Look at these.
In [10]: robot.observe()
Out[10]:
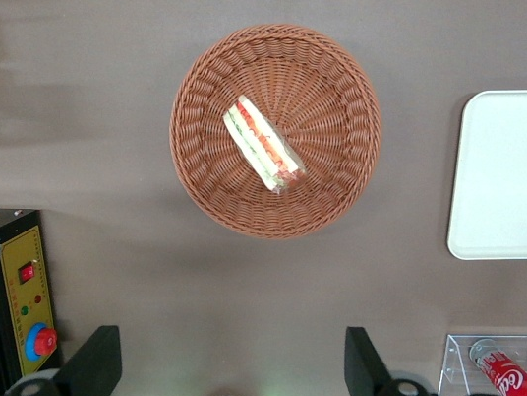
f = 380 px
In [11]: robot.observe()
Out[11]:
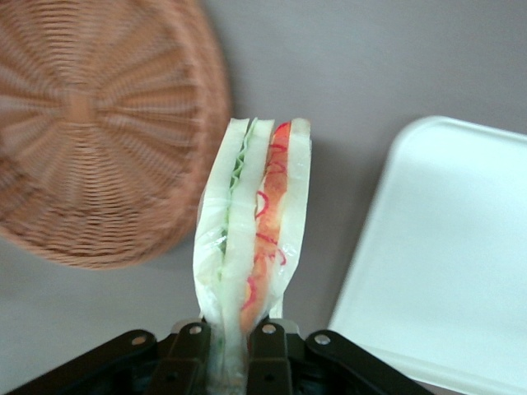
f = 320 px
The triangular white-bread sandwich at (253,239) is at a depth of 0.135 m.
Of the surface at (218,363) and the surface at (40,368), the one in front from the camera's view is the surface at (218,363).
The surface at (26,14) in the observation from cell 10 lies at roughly 0.548 m from the camera.
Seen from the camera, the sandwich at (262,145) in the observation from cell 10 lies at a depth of 0.494 m.
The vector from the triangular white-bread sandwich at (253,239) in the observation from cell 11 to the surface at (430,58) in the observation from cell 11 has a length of 0.223 m.
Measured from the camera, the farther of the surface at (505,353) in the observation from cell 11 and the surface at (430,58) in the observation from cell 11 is the surface at (505,353) in the observation from cell 11.
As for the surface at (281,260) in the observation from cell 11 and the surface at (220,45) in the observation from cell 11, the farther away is the surface at (220,45) in the observation from cell 11.
